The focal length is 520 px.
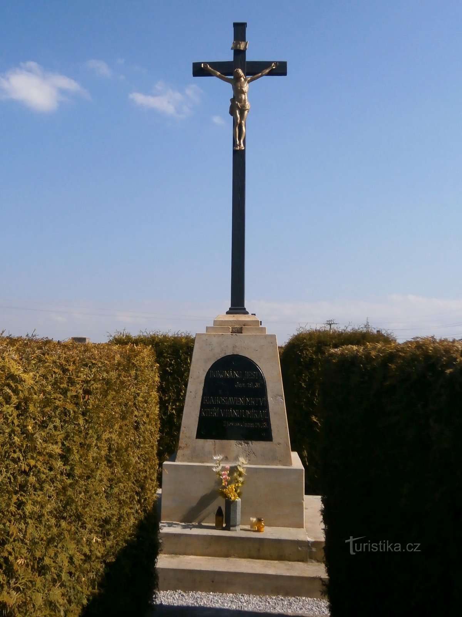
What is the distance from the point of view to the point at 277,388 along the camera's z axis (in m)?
6.22

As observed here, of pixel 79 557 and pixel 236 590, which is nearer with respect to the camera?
pixel 79 557

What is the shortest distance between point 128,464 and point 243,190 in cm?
438

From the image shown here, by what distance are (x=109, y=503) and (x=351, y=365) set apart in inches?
77.4

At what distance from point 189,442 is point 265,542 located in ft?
4.73

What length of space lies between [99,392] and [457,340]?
223 centimetres

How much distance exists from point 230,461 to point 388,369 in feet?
10.9

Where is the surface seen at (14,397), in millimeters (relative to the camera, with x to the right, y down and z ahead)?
(-937, 386, 2238)

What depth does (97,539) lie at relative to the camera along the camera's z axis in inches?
128

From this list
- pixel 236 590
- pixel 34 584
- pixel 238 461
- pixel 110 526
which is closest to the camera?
pixel 34 584

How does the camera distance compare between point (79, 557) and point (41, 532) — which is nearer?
point (41, 532)

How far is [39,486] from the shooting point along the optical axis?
247cm

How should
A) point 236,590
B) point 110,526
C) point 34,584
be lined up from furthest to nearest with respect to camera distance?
point 236,590
point 110,526
point 34,584

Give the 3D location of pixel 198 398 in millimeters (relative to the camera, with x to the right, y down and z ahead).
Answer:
(-391, 1092, 6281)

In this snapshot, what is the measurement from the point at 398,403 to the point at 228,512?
3.22 m

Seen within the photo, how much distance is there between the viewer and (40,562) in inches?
97.5

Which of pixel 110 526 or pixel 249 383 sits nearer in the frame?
pixel 110 526

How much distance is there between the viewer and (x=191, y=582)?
5.01 m

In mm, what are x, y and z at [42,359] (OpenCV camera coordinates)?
(-974, 266, 2678)

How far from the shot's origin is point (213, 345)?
6.38 meters

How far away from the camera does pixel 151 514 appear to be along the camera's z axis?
4418 mm

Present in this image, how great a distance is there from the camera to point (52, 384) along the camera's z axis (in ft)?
8.72

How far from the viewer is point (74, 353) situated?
308 centimetres
